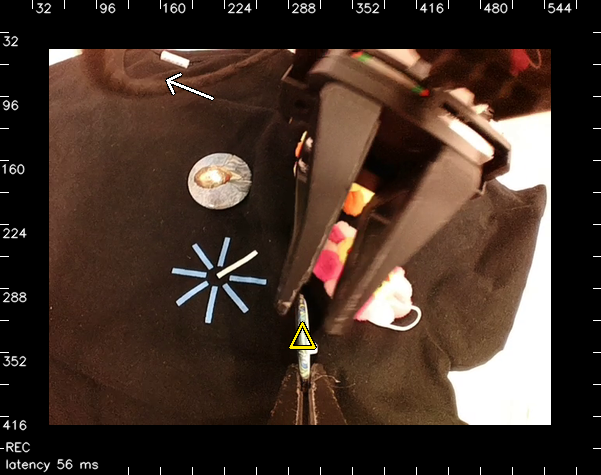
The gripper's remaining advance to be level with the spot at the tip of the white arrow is 17.9 cm.
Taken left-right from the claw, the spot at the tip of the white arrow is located 11.9 cm left.
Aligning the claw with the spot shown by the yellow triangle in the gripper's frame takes 0.0 cm left and 1.4 cm up.
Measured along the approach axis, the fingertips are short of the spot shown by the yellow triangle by 0.8 cm.
